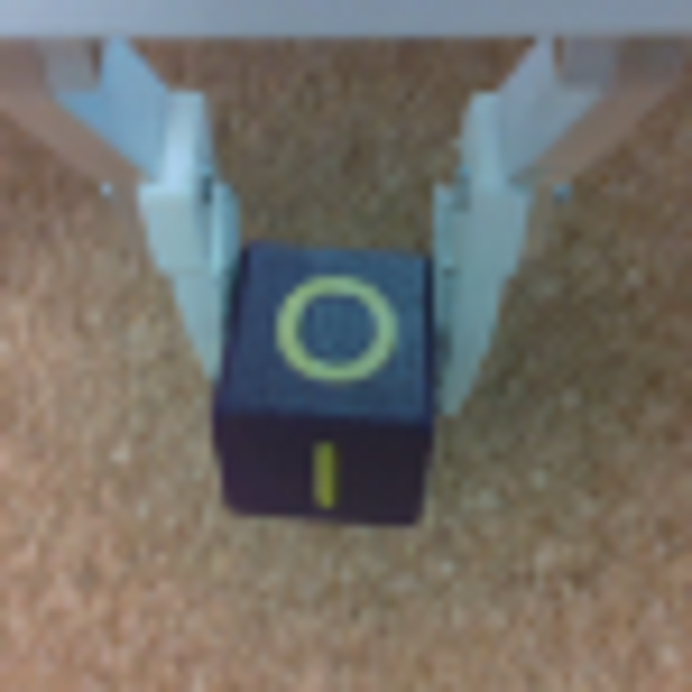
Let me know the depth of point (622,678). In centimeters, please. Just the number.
20.6
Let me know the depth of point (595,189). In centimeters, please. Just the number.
25.2
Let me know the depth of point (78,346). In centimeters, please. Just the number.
23.8
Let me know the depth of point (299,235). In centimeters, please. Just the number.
24.8
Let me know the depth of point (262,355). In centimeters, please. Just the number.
17.2
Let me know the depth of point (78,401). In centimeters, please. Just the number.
23.2
